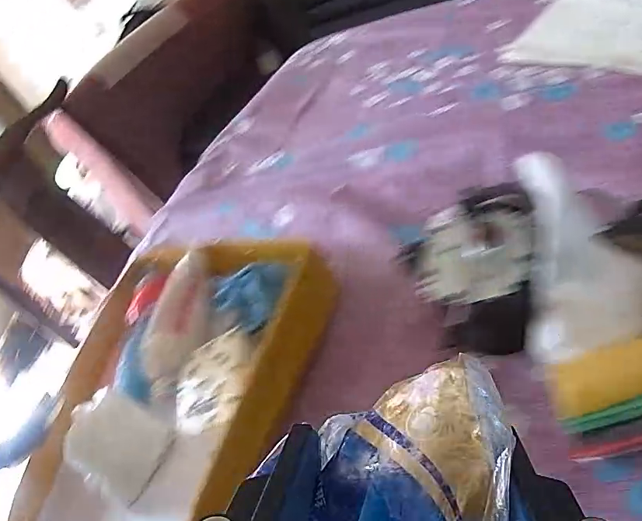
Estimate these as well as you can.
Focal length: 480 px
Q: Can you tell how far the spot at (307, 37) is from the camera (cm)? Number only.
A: 156.7
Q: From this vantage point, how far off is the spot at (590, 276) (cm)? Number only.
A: 19.1
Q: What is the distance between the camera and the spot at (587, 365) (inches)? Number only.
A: 6.8
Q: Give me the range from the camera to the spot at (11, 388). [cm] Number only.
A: 254.7
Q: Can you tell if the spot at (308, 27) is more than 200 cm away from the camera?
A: Nope.
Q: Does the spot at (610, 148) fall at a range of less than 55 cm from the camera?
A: Yep.
